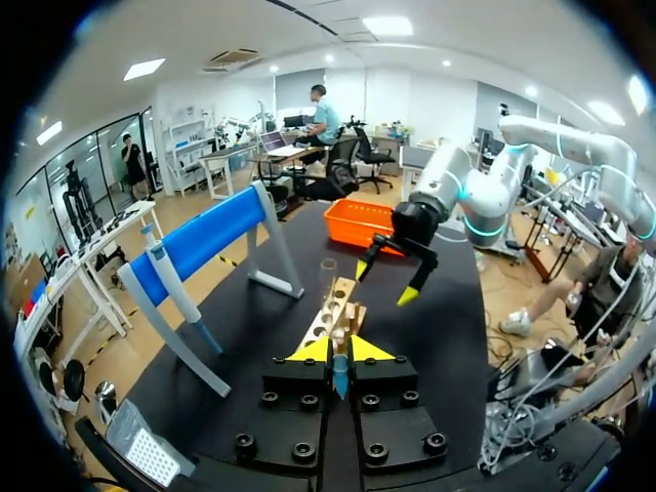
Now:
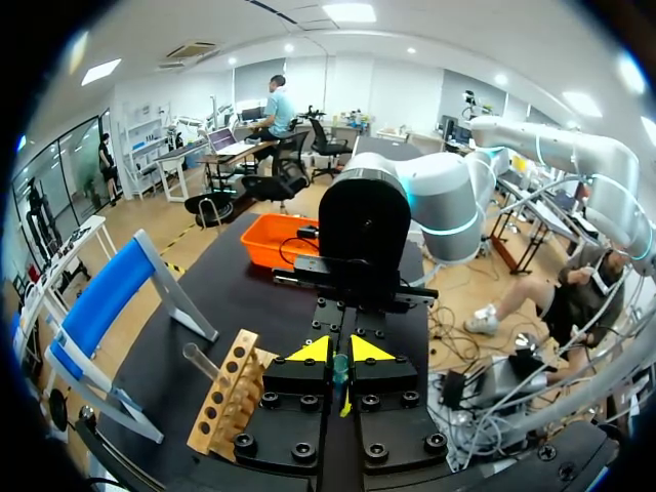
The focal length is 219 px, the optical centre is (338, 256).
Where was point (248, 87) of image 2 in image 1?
[289, 96]
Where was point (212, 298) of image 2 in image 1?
[294, 264]
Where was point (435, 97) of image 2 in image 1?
[470, 110]
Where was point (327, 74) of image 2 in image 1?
[367, 85]
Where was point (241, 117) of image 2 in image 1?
[284, 124]
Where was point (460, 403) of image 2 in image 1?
[495, 395]
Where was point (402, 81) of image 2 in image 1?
[438, 93]
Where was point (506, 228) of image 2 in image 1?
[539, 239]
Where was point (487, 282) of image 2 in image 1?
[521, 288]
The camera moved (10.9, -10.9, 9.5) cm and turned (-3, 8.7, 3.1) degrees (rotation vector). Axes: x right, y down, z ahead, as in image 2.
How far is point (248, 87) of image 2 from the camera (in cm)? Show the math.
Same point in image 1: (289, 96)
Lens distortion: too large to triangulate
Depth by eye ≈ 411.5 cm
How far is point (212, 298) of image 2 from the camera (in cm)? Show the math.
Same point in image 1: (294, 264)
Lens distortion: too large to triangulate
Depth by eye ≈ 48.7 cm
